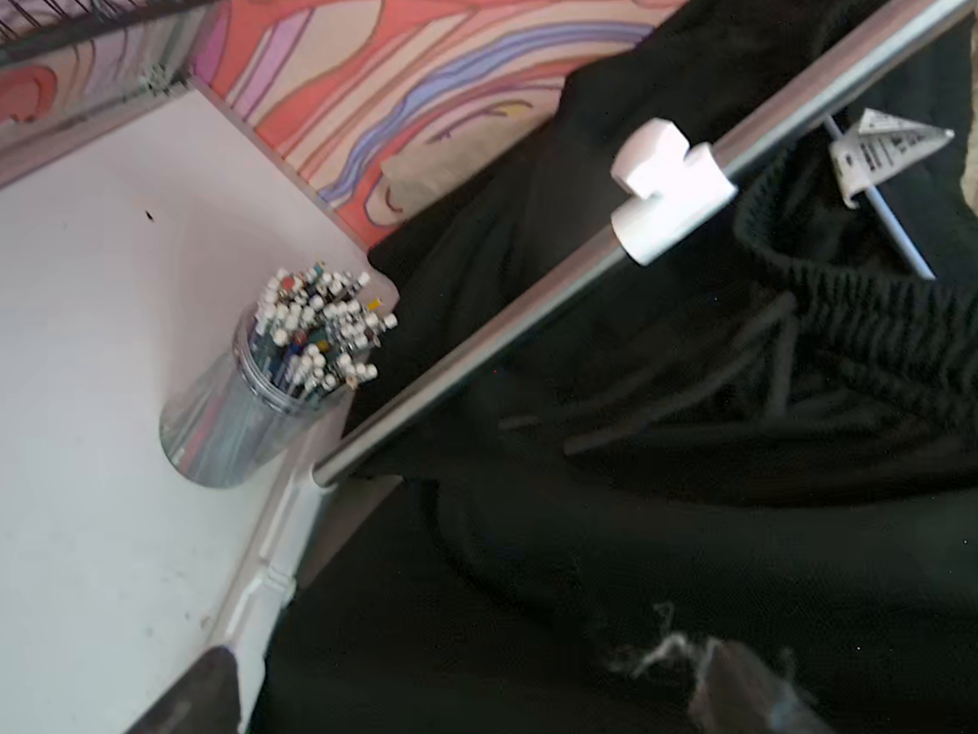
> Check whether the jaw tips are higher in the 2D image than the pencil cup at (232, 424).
No.
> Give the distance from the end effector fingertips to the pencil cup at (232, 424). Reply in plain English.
The straight-line distance between the gripper tips and the pencil cup at (232, 424) is 34 cm.
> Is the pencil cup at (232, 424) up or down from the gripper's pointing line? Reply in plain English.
In the gripper's frame, pointing straight at the pencil cup at (232, 424) requires the gripper to move down.
